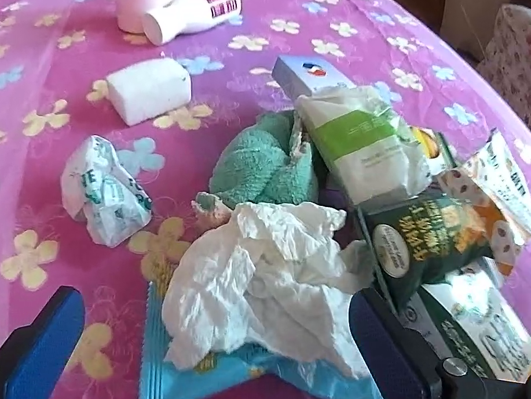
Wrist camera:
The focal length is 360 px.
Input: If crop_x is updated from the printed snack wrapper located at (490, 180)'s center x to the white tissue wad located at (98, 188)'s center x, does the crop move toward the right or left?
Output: Left.
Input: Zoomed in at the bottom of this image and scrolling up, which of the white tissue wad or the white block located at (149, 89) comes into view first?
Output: The white tissue wad.
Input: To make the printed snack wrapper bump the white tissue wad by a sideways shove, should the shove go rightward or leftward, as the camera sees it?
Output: Leftward.
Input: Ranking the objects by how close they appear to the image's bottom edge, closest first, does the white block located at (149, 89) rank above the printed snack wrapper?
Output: No.
